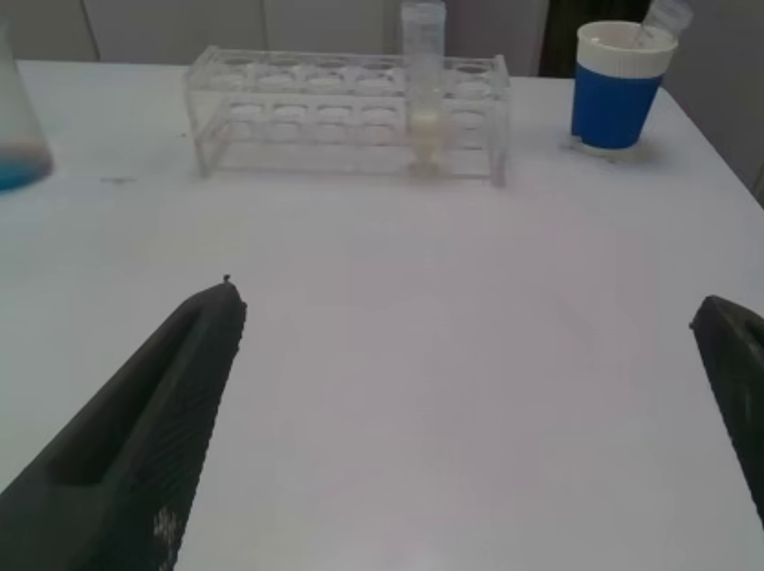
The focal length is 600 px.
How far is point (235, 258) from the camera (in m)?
0.383
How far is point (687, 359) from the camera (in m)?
0.323
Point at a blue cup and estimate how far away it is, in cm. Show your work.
Position in the image: (620, 64)
Endpoints: (576, 85), (656, 90)
Span in pixels = √((656 − 576)² + (90 − 85)²) = 80 px
Physical span ≈ 6.3 cm
Distance from the camera = focal length × physical span / span in pixels = 600 × 6.3 / 80 = 47.2 cm
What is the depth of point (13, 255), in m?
0.381
